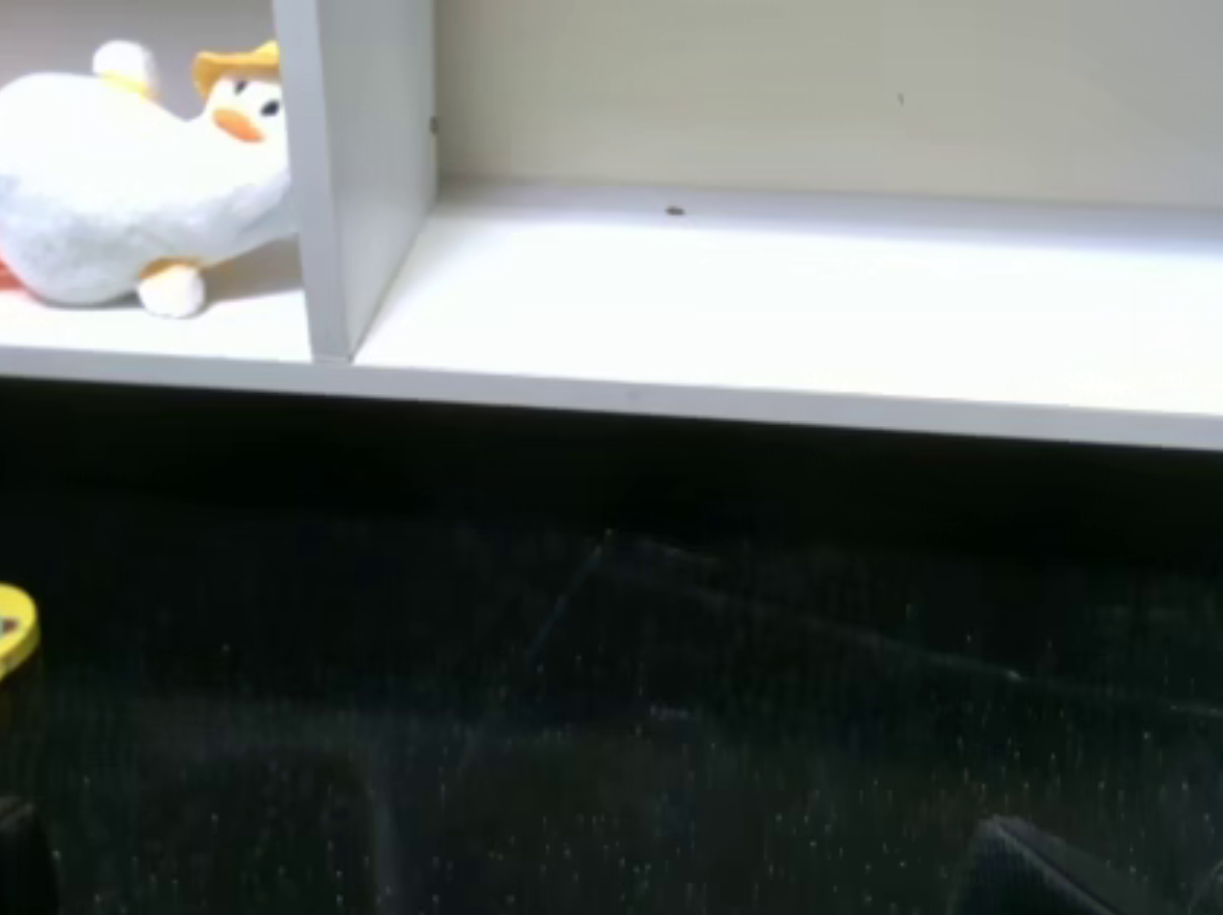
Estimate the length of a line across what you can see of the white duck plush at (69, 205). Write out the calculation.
True span ≈ 7.4 cm
Edge pixels: (69, 76), (69, 303)
Apparent span = 303 - 76 = 227 px
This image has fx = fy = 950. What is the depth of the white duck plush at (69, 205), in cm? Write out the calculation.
Distance = focal length · true span / apparent span = 950 · 7.4 / 227 = 31.0 cm
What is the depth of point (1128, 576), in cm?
36.4
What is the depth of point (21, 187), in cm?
30.8
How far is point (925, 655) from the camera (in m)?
0.331
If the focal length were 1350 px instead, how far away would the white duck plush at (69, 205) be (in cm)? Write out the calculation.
Distance = focal length · true span / apparent span = 1350 · 7.4 / 227 = 44.0 cm
